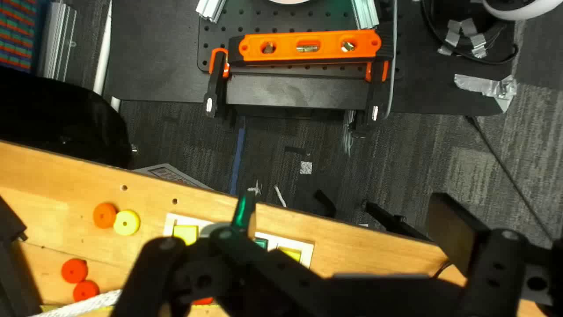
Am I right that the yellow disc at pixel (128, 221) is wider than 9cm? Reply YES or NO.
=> NO
